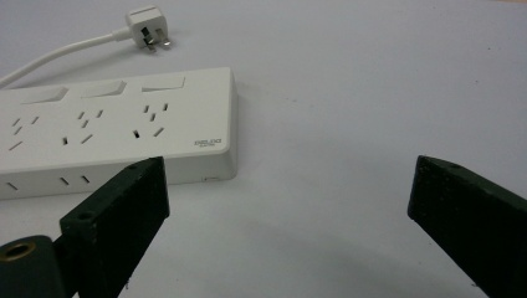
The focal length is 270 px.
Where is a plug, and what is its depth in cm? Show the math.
Position in the image: (146, 19)
Edge pixels: (131, 34), (166, 24)
Size in the image = √((166 - 131)² + (34 - 24)²) = 36 px
Actual size ≈ 3.6 cm
Distance = focal length · actual size / size in the image = 270 · 3.6 / 36 = 27.0 cm
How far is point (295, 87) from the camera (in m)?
0.218
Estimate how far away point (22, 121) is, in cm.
17.7
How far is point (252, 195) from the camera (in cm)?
15.3
